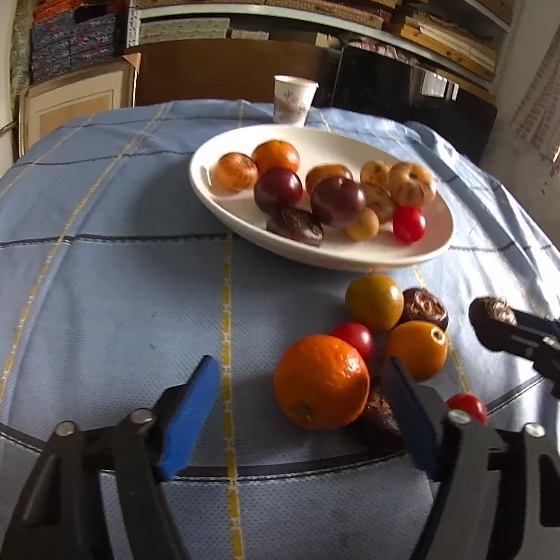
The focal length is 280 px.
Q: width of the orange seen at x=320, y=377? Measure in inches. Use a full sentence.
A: Edge to edge, the orange seen at x=320, y=377 spans 1.7 inches.
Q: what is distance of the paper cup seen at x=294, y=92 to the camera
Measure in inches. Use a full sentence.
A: The camera is separated from the paper cup seen at x=294, y=92 by 14.5 inches.
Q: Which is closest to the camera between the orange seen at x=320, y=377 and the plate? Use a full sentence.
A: Weighing the orange seen at x=320, y=377 against the plate for camera distance, the nearer is the orange.
